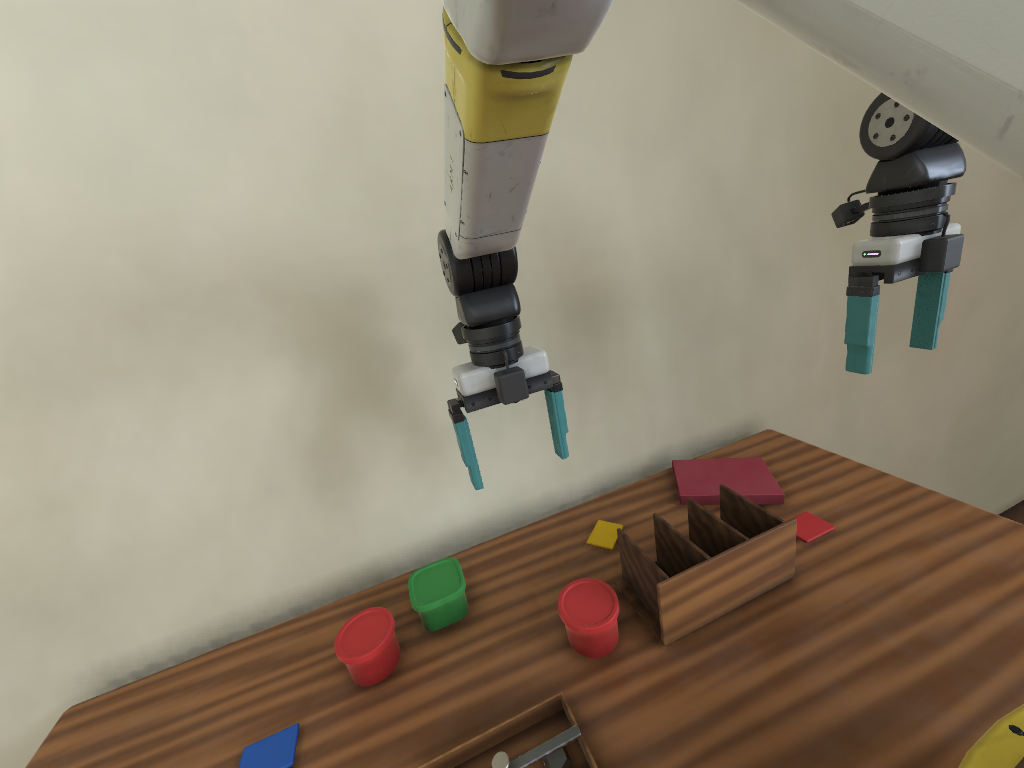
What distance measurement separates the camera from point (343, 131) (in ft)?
1.738

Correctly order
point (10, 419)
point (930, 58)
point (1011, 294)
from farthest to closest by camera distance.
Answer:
point (1011, 294) > point (10, 419) > point (930, 58)

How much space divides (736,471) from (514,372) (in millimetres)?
529

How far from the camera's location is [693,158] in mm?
707

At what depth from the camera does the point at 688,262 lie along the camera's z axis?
0.757m

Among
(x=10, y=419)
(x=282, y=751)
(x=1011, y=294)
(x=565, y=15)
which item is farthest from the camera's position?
(x=1011, y=294)

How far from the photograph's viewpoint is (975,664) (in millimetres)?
407

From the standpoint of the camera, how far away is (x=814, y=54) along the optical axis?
2.416 ft

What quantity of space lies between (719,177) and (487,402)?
0.626 m

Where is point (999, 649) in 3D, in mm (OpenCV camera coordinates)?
(502, 273, 415)

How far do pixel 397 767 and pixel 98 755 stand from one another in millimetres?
391

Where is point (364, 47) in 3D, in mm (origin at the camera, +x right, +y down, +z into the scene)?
(-188, -430, 515)

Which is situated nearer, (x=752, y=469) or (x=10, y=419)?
(x=10, y=419)

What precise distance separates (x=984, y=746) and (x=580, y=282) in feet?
2.038

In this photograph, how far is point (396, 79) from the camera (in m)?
0.535

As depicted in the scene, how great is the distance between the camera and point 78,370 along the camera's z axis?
0.500 meters

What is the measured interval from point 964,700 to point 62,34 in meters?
1.127

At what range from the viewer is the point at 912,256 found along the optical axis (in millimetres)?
446

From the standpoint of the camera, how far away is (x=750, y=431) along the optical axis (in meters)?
0.925

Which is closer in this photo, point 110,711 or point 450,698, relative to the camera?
point 450,698

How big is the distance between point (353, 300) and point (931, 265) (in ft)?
2.311

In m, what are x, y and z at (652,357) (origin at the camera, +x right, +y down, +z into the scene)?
(0.273, -0.051, 0.783)

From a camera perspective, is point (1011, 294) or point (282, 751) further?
point (1011, 294)
